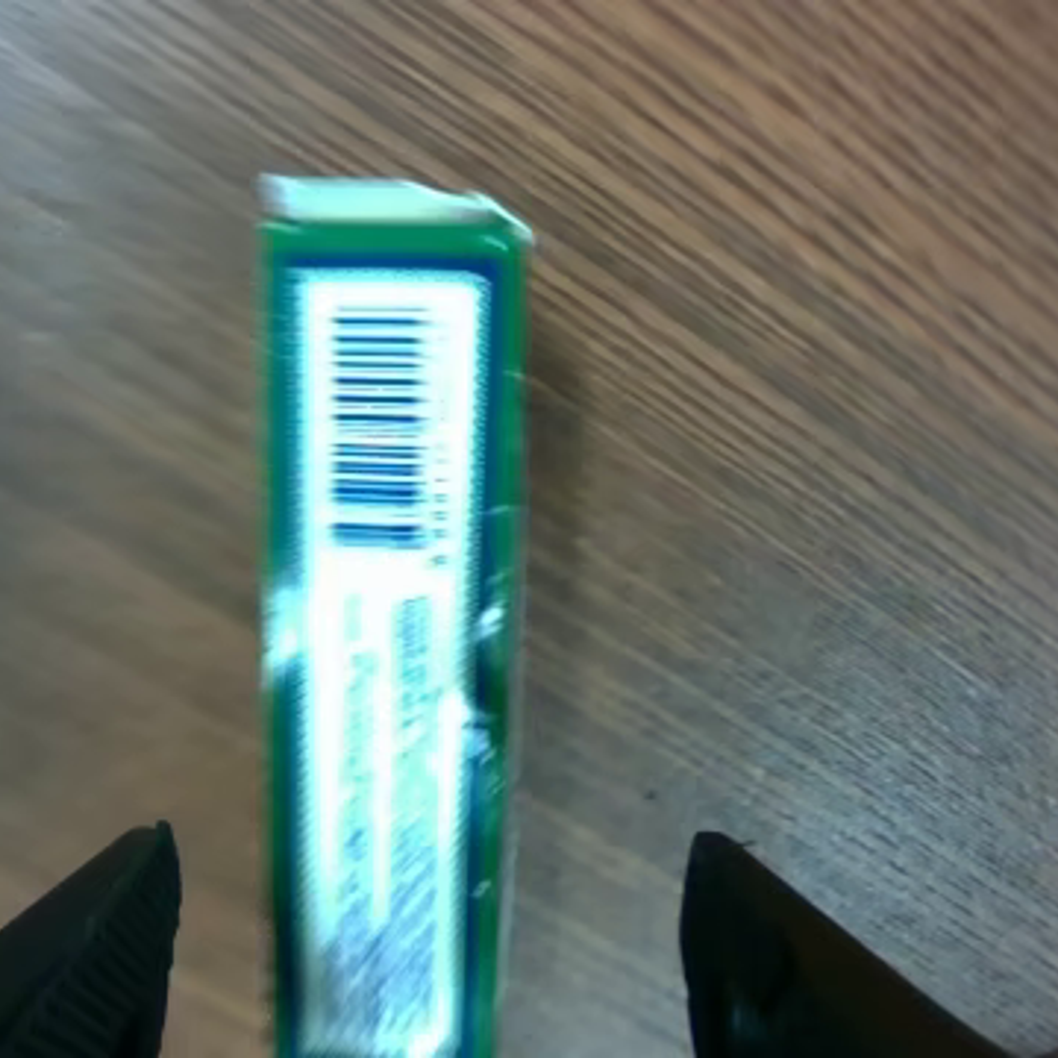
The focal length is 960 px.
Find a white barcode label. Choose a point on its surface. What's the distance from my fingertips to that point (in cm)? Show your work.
Where the fingertips would meet: at (426, 876), depth ≈ 9.5 cm
White barcode label: at (395, 324), depth ≈ 8.4 cm
Forward = object depth - fingertip depth = 8.4 - 9.5 = -1.1 cm
Right of the fingertips ≈ -0.3 cm
Down from the fingertips ≈ -5.3 cm
Total distance = √(forward² + right² + down²) = √((-1.1)² + (-0.3)² + (-5.3)²) = 5.4 cm
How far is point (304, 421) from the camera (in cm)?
8.4
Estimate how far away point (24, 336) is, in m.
0.118
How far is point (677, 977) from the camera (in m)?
0.141
